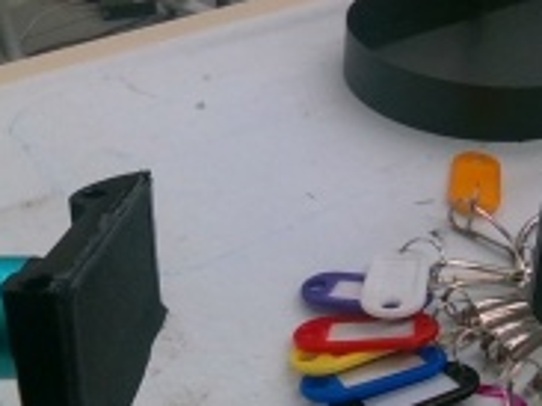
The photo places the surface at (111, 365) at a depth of 0.087 meters.
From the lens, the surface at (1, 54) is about 1.732 meters away.
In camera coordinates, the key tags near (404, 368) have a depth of 0.197 meters.
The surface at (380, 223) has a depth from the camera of 0.268 meters.
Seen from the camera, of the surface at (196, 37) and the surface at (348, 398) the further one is the surface at (196, 37).
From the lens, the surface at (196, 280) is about 0.246 meters away.
